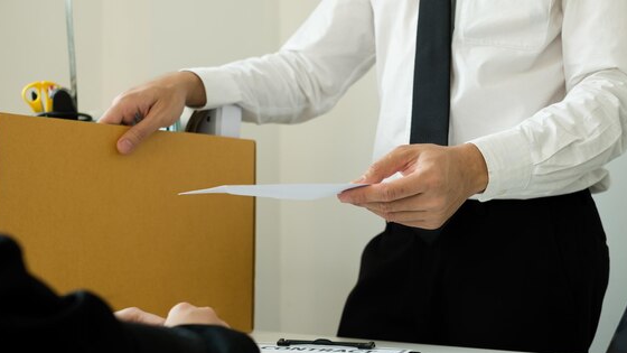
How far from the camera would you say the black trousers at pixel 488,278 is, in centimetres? 186
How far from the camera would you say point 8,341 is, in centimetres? 102
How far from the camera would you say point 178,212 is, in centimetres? 194
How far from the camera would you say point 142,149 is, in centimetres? 188
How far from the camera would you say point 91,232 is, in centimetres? 181
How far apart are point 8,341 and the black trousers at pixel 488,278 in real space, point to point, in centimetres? 98
